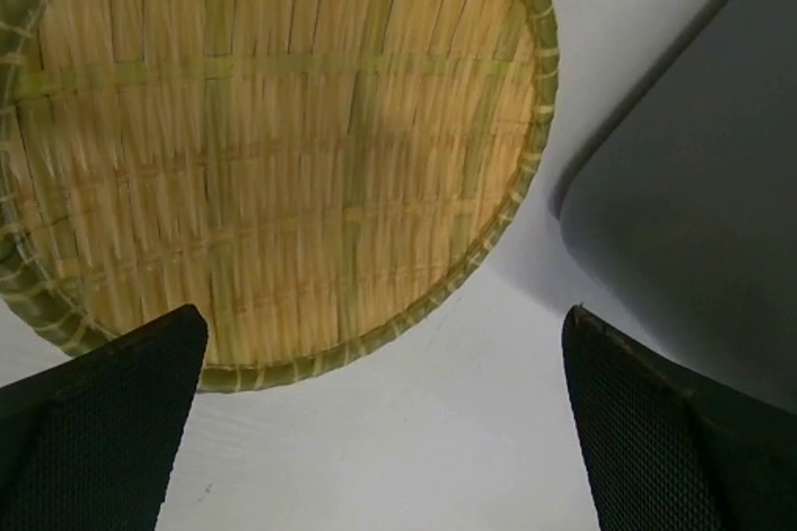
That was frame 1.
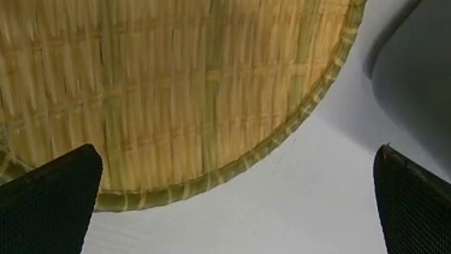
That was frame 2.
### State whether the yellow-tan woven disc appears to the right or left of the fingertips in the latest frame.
Left

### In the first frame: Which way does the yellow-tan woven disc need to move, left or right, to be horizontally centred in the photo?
Right

